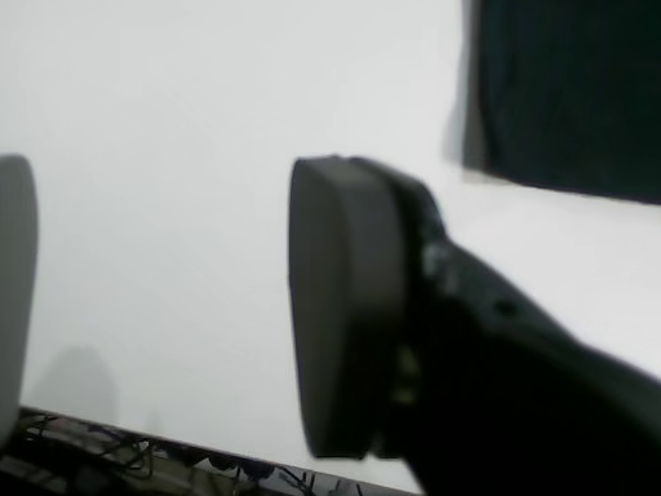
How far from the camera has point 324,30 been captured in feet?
0.770

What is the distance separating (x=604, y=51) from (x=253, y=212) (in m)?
0.124

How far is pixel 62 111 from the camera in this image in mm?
218

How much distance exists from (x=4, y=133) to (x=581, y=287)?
18.6 centimetres

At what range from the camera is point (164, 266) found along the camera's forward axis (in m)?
0.214

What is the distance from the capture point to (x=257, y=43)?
0.231 metres

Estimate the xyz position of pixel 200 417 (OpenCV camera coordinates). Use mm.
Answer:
(-39, 50, 207)

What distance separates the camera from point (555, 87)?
241 millimetres

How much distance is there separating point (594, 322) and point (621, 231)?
29mm

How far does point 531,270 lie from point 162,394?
11.7 centimetres

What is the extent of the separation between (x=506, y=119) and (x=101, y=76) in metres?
0.131

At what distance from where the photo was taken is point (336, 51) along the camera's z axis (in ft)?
0.767

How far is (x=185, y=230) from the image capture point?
0.217 meters

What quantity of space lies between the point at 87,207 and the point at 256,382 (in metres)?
0.076

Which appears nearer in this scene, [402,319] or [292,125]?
[402,319]

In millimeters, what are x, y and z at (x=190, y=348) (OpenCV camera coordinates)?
(-43, 30, 210)

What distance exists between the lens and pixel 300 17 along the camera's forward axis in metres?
0.234

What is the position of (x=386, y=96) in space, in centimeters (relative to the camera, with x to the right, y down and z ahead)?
(1.7, -4.9, 23.3)

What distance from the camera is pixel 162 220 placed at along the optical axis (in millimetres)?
216
